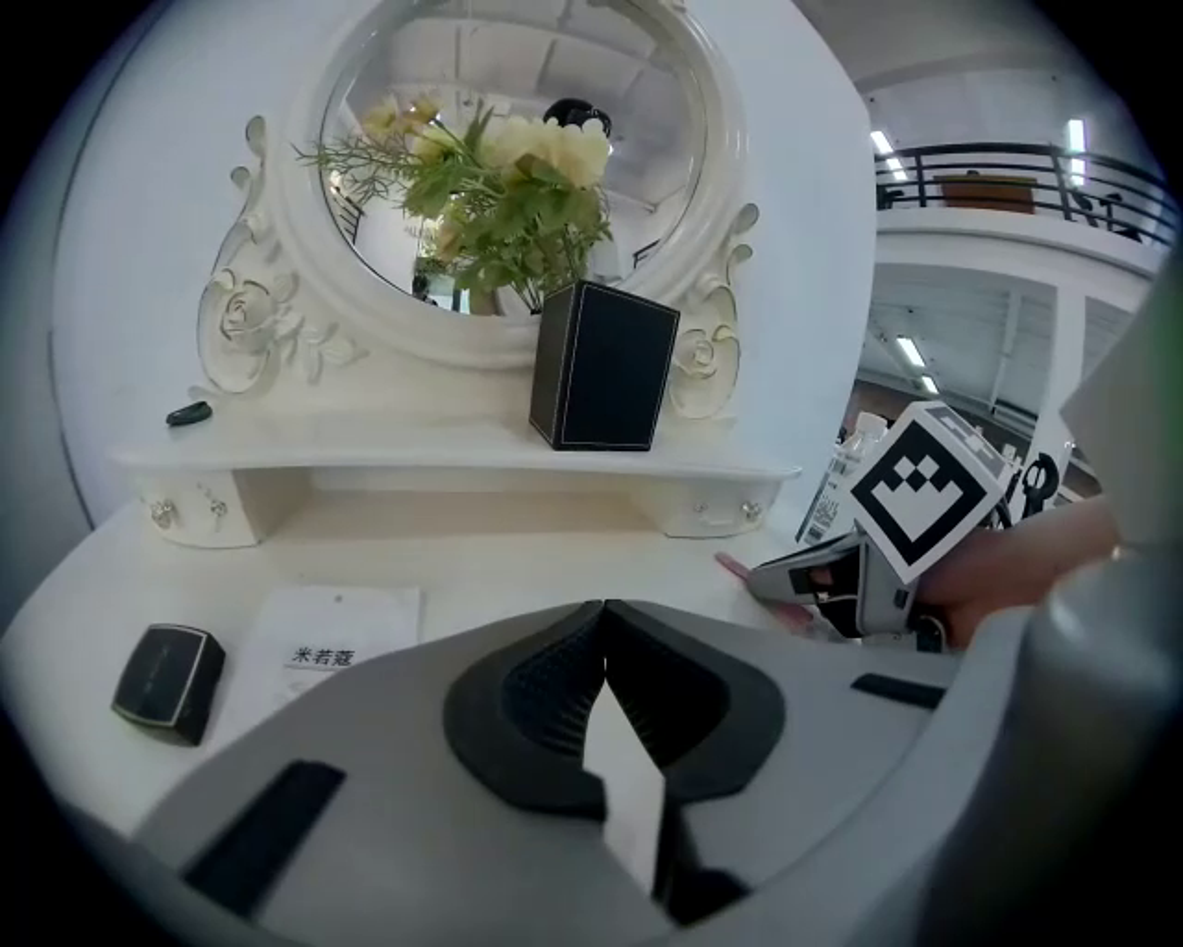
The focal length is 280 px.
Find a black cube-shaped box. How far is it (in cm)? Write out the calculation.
Location: (605, 368)
Edge pixels: (584, 450), (616, 288)
Span in the image = √((616 − 584)² + (450 − 288)²) = 165 px
Actual span ≈ 11.7 cm
Distance from the camera = focal length × actual span / span in the image = 280 × 11.7 / 165 = 19.9 cm
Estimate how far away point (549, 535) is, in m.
0.255
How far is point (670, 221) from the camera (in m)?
0.274
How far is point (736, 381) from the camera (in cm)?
35.9
